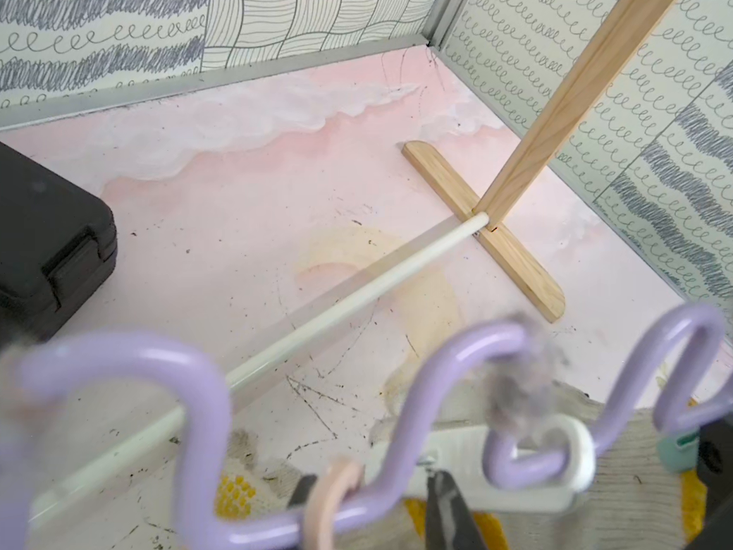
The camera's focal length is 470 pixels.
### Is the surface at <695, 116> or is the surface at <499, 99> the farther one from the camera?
The surface at <499, 99>

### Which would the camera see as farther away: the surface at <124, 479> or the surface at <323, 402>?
The surface at <323, 402>

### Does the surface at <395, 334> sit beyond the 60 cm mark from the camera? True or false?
False

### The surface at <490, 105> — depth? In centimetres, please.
71.6 cm

